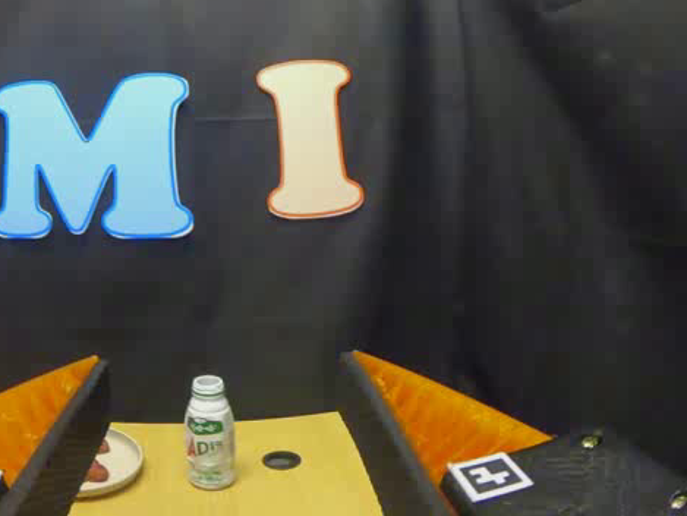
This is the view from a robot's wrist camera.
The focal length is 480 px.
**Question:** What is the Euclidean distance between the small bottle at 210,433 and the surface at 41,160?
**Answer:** ~0.517 metres

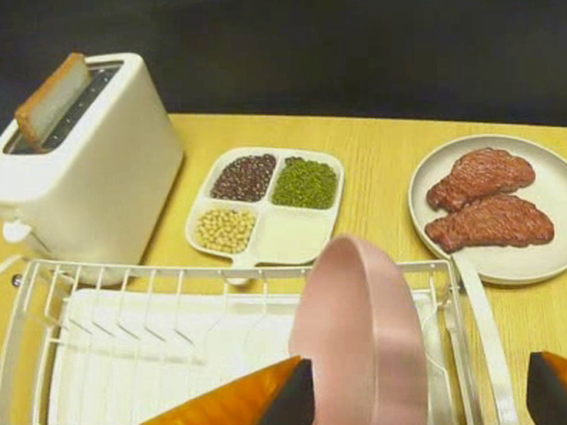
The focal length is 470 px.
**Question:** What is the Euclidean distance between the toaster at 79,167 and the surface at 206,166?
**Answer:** ~0.207 metres

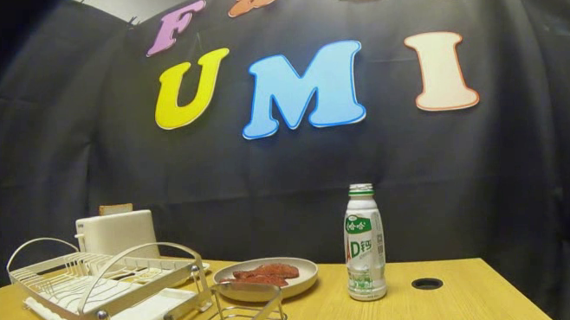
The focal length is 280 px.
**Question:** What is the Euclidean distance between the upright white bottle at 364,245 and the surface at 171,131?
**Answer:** ~0.748 metres

